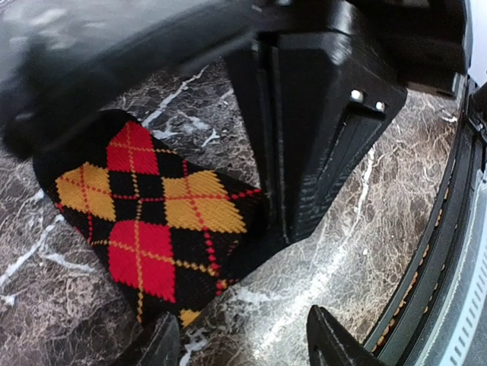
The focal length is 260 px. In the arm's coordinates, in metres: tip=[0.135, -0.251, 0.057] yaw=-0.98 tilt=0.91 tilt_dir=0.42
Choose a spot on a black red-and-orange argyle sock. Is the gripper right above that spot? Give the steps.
Black red-and-orange argyle sock: pixel (164, 220)
Spot straight below the gripper: (221, 316)
Gap right in the picture ~ -0.034 m
Gap up in the picture ~ 0.047 m
Picture right, in the arm's axes = (cos(yaw), sin(yaw)) = (cos(-0.98), sin(-0.98)) = (0.557, -0.830)
Picture up, in the arm's axes = (-sin(yaw), cos(yaw)) = (0.830, 0.557)
Move = gap right * picture right + gap up * picture up = -0.034 * (0.557, -0.830) + 0.047 * (0.830, 0.557) = (0.020, 0.054) m
New position = tip + move = (0.135, -0.251) + (0.020, 0.054) = (0.155, -0.197) m
Distance to move = sqrt(0.020**2 + 0.054**2) = 0.058 m
Lined up (within 0.02 m)? 0.058 >= 0.02, so no
